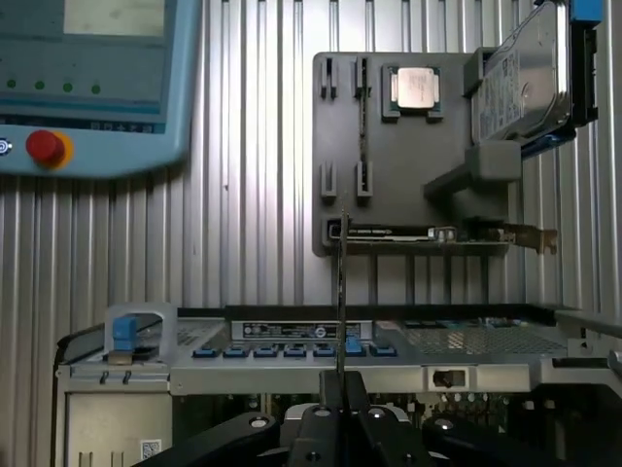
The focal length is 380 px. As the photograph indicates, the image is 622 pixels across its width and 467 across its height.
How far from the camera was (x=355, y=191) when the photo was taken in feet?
1.31

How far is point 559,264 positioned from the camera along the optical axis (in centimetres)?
40.9

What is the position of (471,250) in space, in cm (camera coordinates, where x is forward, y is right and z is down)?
(40.5, 17.2, 1.3)

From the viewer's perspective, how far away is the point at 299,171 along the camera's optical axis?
0.41 meters

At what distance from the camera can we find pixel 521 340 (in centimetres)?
30.4

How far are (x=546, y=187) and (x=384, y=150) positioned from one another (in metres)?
0.18

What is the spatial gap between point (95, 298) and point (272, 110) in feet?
0.90

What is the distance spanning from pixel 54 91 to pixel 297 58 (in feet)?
0.82

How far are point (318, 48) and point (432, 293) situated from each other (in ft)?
0.96

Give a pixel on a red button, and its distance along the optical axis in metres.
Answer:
(45, 147), 0.350 metres

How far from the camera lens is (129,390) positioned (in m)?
0.23

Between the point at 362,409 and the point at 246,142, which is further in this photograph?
the point at 246,142

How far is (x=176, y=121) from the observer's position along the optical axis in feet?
1.23

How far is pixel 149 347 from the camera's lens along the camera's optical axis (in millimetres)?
272

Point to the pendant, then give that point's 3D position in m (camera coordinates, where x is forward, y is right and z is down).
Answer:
(97, 88), at (0.380, -0.213, -0.150)

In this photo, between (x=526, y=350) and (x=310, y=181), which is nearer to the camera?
(x=526, y=350)

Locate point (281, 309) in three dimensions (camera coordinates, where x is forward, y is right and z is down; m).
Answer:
(0.390, -0.029, 0.073)

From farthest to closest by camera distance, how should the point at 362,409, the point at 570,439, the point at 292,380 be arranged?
the point at 570,439 > the point at 292,380 > the point at 362,409

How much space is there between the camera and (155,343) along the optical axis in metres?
0.29
